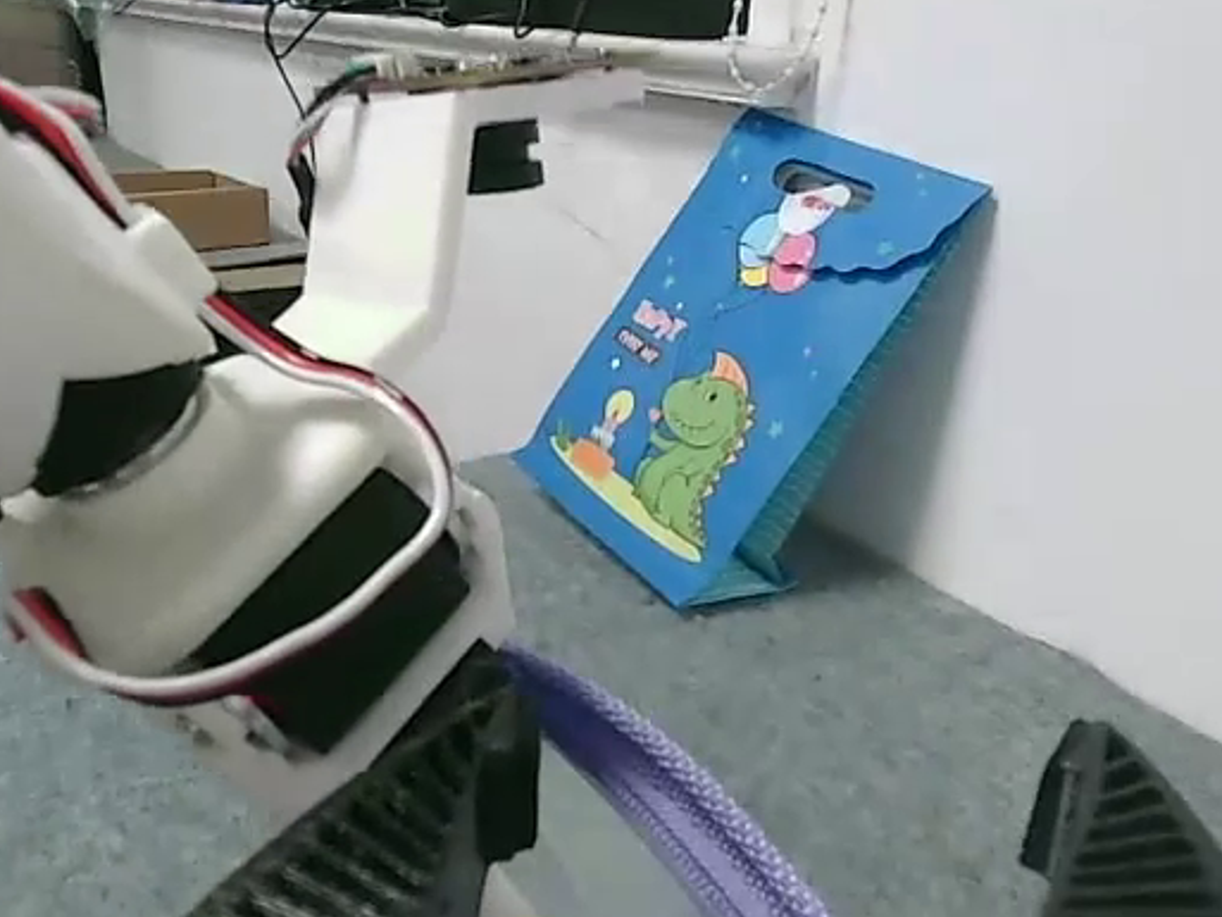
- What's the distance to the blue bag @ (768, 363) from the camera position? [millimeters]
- Around 574 mm.
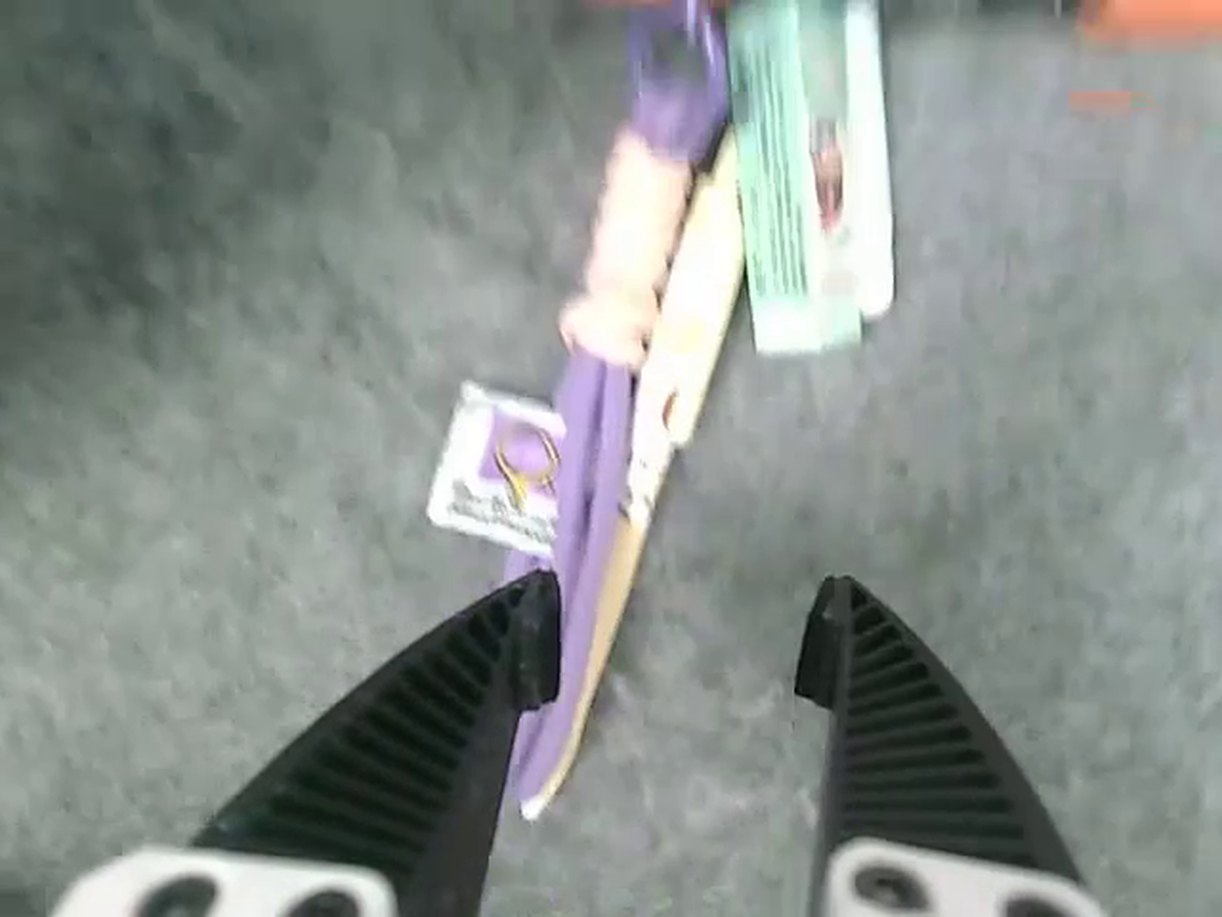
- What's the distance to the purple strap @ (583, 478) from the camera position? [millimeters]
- Around 174 mm.
